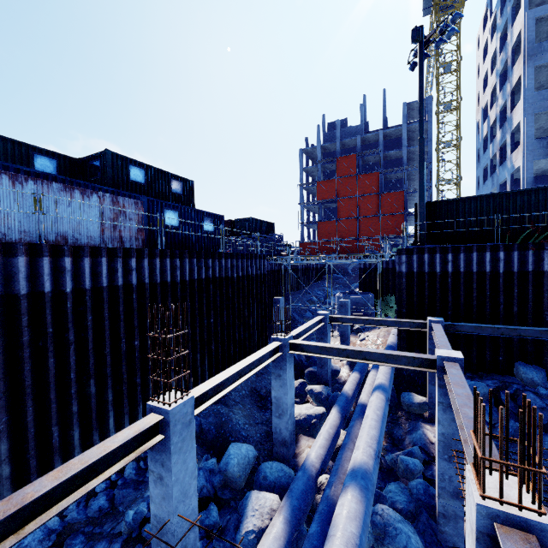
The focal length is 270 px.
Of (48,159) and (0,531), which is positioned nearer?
(0,531)

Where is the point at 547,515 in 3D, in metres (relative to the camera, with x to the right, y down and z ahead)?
(2.67, 2.36, 2.68)

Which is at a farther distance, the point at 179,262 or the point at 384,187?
the point at 384,187

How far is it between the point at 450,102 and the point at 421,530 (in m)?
44.6

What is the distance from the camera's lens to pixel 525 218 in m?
13.0

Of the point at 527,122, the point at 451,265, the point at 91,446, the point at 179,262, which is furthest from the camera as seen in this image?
the point at 527,122

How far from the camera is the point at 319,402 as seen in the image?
41.6 ft

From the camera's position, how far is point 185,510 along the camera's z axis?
5.14m

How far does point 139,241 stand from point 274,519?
11.1 m

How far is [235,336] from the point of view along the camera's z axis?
1478 cm

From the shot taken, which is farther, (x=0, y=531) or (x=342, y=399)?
(x=342, y=399)

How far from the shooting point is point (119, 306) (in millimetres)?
8898

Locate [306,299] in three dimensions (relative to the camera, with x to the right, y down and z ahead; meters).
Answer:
(3.80, 2.99, 32.44)

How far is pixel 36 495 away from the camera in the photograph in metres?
3.25

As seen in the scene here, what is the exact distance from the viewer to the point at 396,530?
6.94 meters

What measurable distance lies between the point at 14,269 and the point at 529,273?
1832 centimetres

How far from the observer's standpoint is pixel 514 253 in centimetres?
1227

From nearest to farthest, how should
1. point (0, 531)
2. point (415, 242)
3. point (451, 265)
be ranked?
point (0, 531) < point (451, 265) < point (415, 242)

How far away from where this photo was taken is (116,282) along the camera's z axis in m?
8.86

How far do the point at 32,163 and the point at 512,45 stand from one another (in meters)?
40.5

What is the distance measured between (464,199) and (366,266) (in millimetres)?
12820

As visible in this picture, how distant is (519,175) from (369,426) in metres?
35.2

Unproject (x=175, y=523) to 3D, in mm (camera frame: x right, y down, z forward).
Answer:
(-1775, 4480, 4918)
